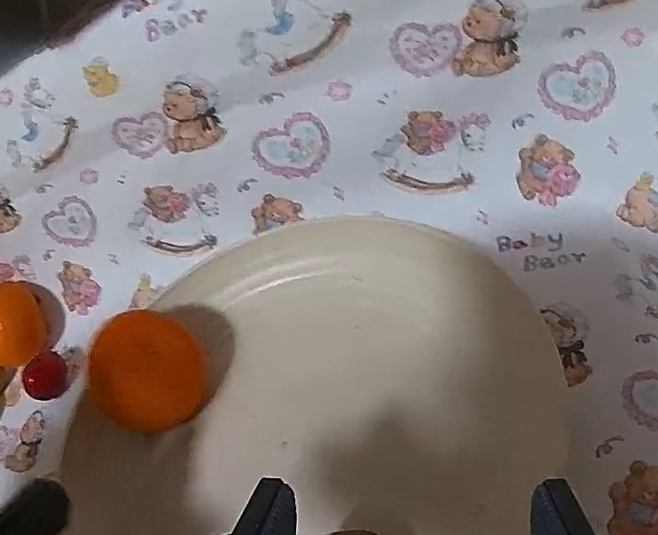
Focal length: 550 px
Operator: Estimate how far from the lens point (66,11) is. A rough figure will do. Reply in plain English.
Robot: Point (66,11) appears at a camera distance of 25 centimetres.
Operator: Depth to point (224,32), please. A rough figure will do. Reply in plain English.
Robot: In camera coordinates, point (224,32) has a depth of 21 centimetres.
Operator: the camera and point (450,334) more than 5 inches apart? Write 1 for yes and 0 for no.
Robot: 1
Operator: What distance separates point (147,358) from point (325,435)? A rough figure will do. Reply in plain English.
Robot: distance from point (147,358) to point (325,435) is roughly 7 centimetres
